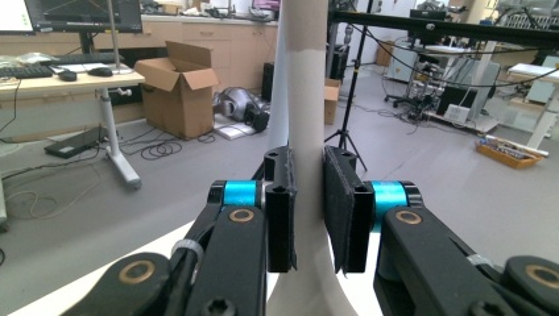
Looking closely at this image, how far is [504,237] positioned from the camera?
1549mm

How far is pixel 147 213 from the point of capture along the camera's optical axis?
1.462 metres

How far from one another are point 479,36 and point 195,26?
239.8cm

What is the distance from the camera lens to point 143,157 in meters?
1.954

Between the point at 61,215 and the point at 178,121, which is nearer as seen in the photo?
the point at 61,215

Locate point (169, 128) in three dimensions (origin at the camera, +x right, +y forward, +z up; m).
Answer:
(-0.894, 2.316, 0.242)

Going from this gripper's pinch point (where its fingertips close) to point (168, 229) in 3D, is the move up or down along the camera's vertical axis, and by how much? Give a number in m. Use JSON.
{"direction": "down", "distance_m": 0.338}

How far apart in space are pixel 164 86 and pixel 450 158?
2.370 metres

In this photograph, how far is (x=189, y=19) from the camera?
2551 mm

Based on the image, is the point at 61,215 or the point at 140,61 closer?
the point at 61,215

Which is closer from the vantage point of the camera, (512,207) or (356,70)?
(356,70)

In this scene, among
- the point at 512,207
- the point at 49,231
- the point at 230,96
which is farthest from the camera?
the point at 230,96

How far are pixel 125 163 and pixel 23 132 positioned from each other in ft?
1.667

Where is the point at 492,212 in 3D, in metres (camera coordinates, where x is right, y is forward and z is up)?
(1.319, 1.760, -0.339)

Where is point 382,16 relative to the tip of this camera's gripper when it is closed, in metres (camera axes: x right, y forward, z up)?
(0.353, 0.886, 0.506)

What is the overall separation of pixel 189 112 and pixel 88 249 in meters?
1.208

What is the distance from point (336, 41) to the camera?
3865mm

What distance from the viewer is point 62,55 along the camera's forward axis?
58.41 inches

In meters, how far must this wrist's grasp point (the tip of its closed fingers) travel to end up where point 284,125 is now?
0.130

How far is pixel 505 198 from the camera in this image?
1923mm

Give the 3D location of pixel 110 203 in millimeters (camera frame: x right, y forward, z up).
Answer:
(-897, 1504, -240)

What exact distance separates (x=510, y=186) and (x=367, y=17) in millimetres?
1869

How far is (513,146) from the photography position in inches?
103.34

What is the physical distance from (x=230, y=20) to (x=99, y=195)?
215.2 cm

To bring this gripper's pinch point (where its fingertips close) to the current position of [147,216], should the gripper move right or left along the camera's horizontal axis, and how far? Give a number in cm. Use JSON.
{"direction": "left", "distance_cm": 68.1}

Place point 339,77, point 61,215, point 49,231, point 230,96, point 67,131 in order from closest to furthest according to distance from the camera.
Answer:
point 49,231 → point 61,215 → point 67,131 → point 230,96 → point 339,77

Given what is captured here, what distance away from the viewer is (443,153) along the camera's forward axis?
250.6 centimetres
